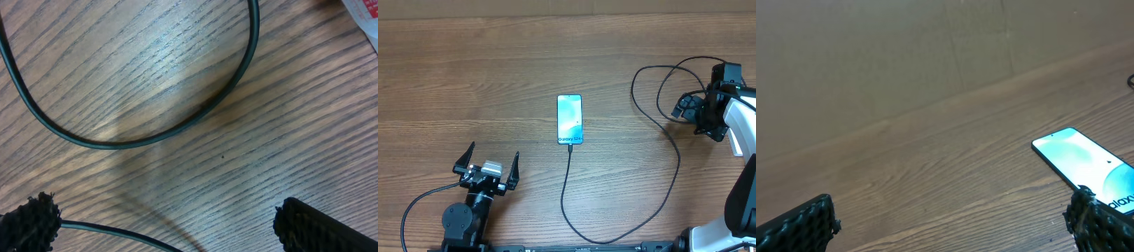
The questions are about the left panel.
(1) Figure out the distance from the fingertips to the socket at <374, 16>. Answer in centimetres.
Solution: I estimate 10.9 cm.
